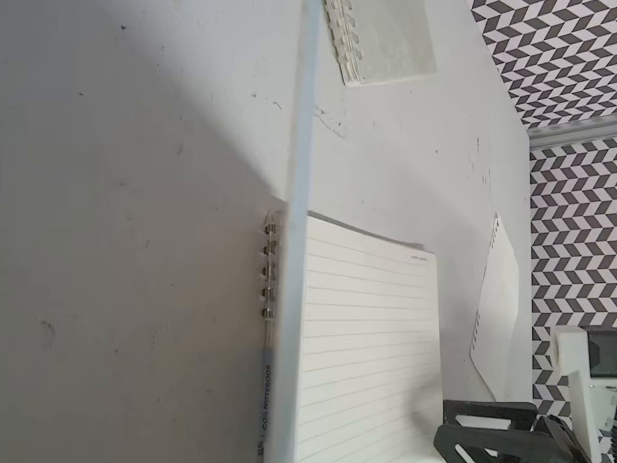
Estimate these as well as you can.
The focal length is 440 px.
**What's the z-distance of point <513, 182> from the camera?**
Close to 0.707m.

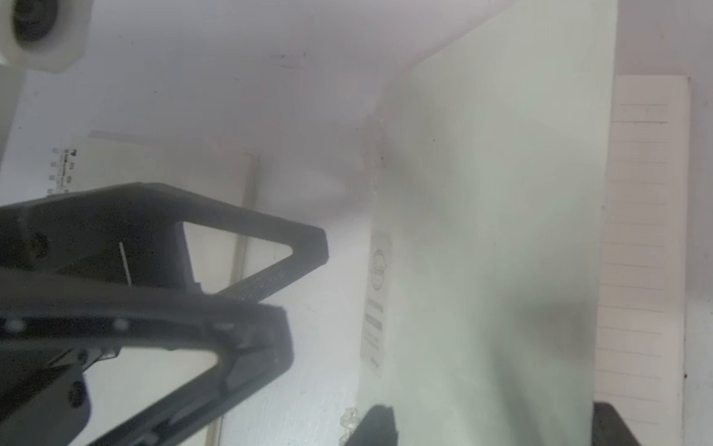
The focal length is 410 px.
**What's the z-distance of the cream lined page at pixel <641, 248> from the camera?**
Close to 0.146m.

